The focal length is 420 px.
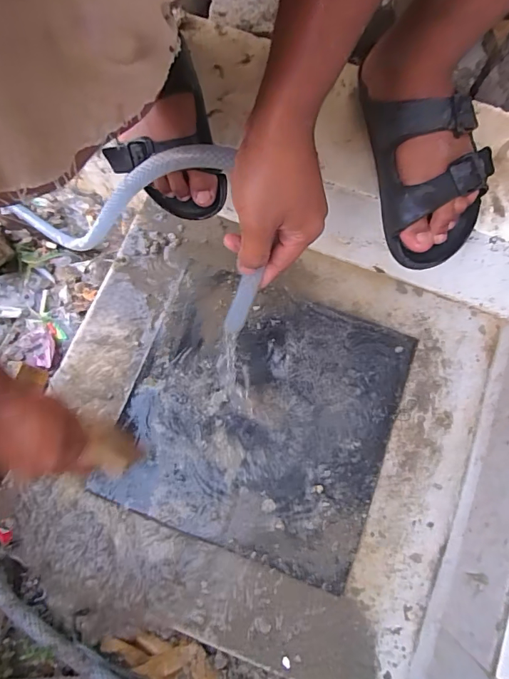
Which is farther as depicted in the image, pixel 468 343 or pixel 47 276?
pixel 47 276

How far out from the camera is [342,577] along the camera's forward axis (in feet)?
1.69

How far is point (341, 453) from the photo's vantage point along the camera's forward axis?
1.785ft

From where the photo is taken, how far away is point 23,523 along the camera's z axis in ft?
1.72

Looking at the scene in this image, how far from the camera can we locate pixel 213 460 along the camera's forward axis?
54.3 cm

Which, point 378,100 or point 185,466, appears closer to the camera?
point 378,100

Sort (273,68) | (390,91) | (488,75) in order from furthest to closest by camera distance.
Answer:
1. (488,75)
2. (390,91)
3. (273,68)

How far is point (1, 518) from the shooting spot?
0.53 m

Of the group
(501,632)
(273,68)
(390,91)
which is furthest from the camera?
(390,91)

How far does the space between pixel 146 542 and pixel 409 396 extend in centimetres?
38.6

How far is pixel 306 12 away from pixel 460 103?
20.5cm

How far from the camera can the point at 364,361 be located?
0.57m

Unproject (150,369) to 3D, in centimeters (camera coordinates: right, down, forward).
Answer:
(-14.1, 4.0, 57.4)

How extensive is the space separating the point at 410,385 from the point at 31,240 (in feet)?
2.16

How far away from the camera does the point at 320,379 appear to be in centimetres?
56.9

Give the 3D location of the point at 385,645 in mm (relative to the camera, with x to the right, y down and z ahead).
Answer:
(155, 362, 501)

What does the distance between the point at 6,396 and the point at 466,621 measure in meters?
0.48

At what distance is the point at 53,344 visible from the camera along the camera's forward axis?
65.9cm

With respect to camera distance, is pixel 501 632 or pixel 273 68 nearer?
pixel 273 68

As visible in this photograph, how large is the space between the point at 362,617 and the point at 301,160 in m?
0.51

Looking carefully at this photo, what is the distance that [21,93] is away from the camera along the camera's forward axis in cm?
13.8

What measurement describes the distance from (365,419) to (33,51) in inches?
20.10

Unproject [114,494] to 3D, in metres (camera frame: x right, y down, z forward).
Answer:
(-0.178, 0.197, 0.537)
